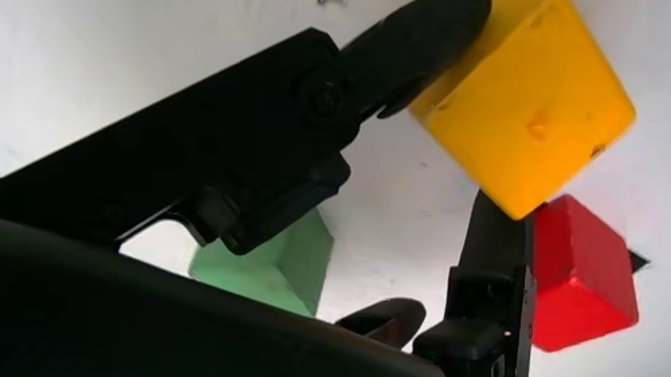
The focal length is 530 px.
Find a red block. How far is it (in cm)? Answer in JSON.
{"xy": [583, 266], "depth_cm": 20.8}
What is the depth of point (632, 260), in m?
0.27
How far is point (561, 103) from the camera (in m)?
0.14
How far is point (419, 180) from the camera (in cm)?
23.9
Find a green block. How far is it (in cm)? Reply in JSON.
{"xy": [281, 275], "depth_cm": 22.5}
